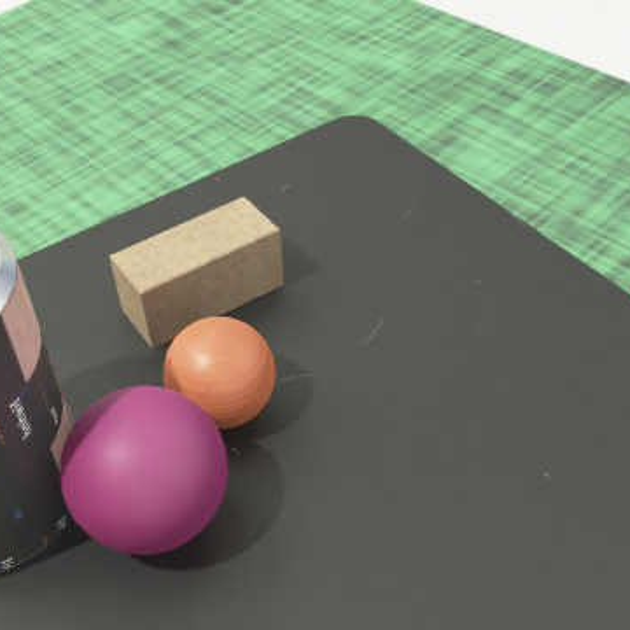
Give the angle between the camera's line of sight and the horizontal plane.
45°
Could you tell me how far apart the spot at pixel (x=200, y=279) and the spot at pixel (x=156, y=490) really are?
12 cm
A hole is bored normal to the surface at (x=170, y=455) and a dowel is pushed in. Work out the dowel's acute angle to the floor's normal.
38°
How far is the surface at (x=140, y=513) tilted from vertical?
24°
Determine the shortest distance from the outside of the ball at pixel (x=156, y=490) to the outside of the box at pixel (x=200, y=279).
6 cm
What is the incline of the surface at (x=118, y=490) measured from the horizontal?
50°
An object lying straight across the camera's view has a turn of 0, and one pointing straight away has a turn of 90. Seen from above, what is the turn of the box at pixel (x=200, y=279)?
35°
